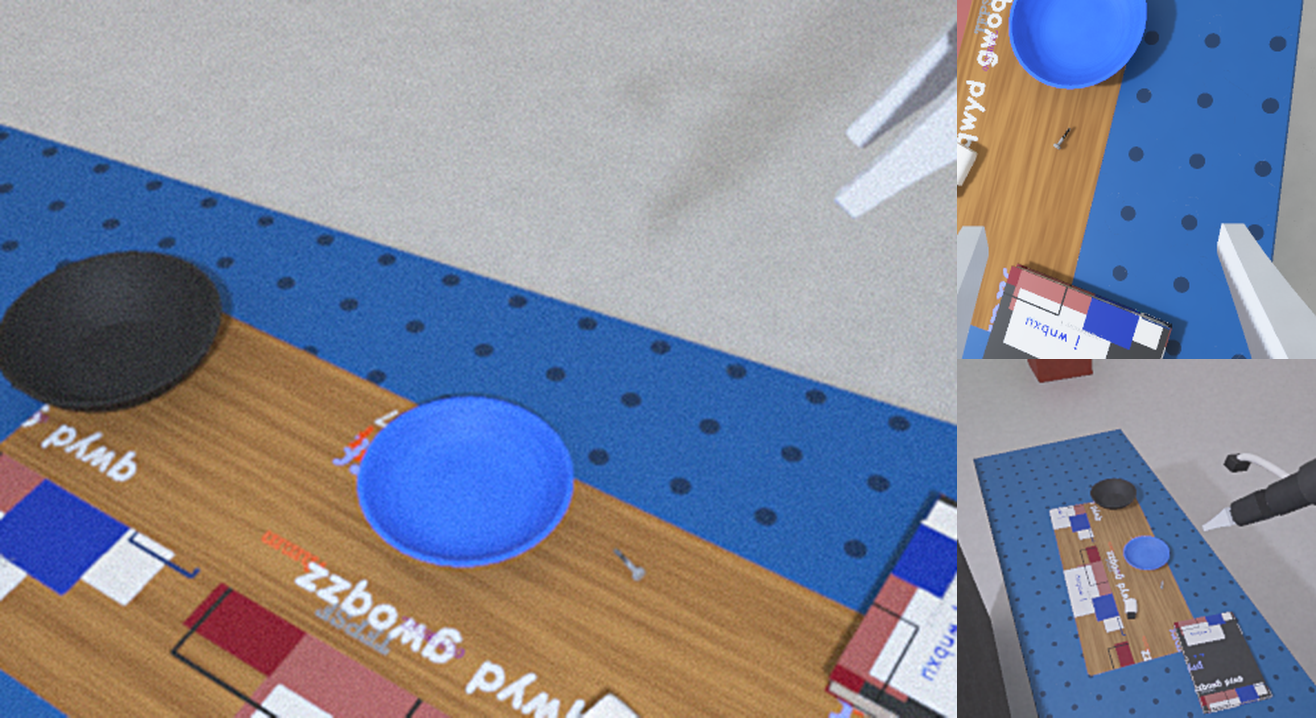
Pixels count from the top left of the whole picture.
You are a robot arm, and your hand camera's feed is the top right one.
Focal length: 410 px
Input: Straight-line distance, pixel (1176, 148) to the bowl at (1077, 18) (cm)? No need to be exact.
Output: ~15 cm
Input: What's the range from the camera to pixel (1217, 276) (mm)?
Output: ~342 mm
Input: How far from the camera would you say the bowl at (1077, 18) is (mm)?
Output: ~364 mm
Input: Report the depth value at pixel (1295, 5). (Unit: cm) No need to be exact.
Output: ~35 cm
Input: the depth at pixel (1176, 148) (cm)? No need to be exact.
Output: ~35 cm
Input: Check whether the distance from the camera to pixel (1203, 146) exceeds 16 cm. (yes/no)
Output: yes
